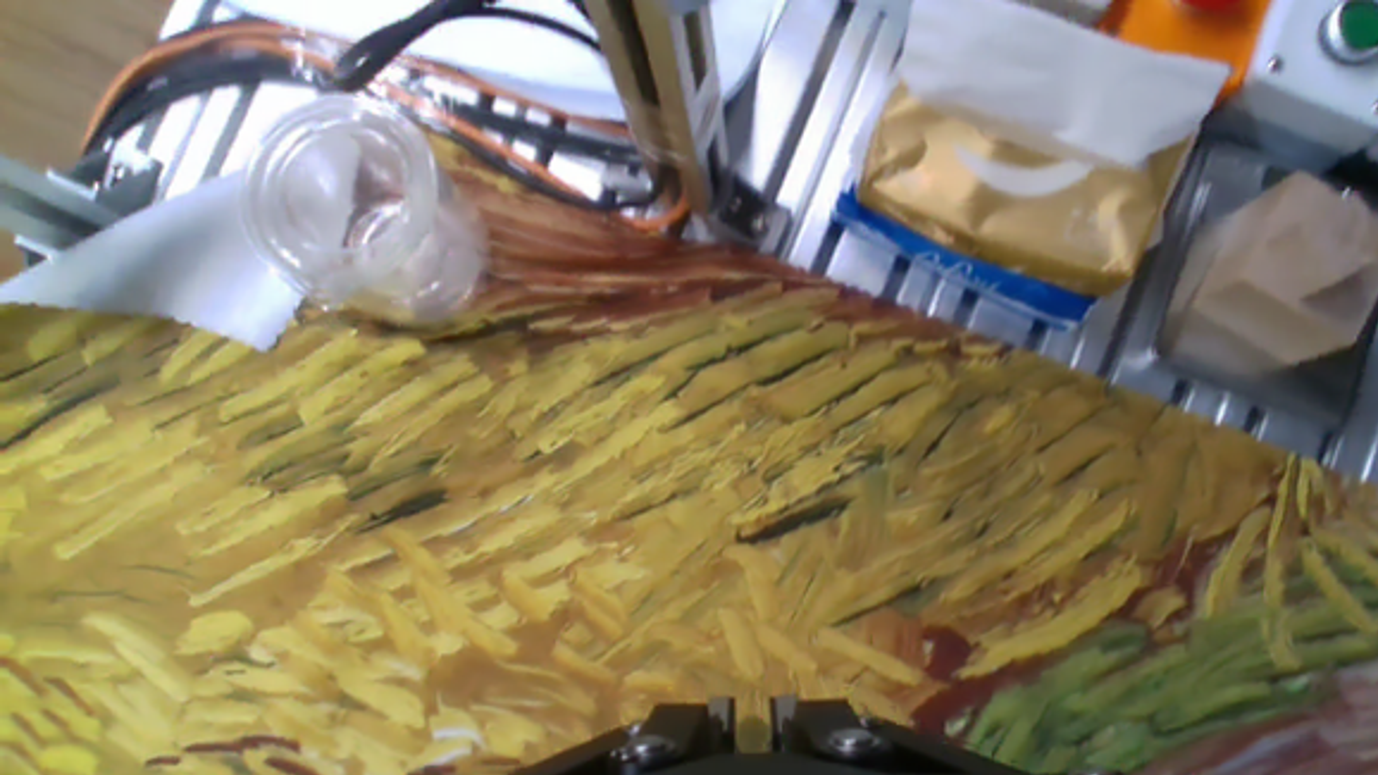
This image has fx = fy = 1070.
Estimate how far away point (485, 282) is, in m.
0.56
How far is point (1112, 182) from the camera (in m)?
0.48
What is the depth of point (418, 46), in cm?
57.7
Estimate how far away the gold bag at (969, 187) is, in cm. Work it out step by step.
Physical size ≈ 13.1 cm
Opposite edges: (865, 168), (1154, 221)
Size in the image = √((1154 - 865)² + (221 - 168)²) = 294 px
Distance from the camera = focal length · physical size / size in the image = 1070 · 13.1 / 294 = 47.7 cm
